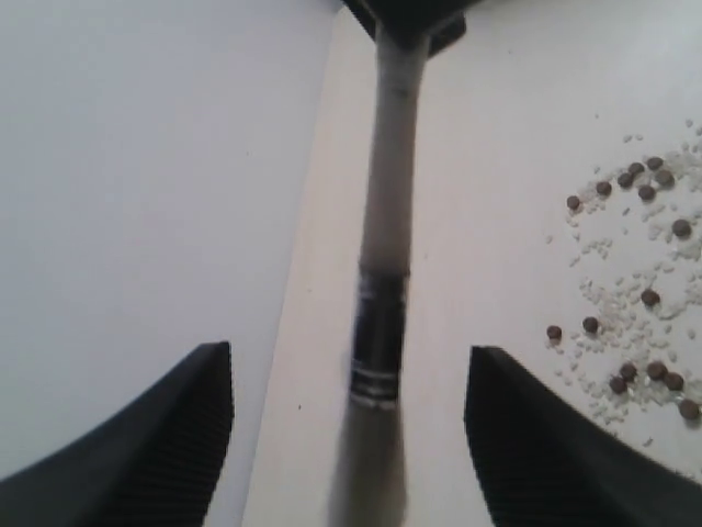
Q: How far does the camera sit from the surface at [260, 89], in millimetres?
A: 647 mm
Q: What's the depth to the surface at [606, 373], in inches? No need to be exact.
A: 10 in
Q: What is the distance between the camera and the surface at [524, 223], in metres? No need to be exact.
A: 0.34 m
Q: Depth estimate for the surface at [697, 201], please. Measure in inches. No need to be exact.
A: 10 in
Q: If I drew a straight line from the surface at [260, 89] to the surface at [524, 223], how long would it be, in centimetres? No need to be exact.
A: 41 cm
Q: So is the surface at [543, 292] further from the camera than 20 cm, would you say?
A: yep
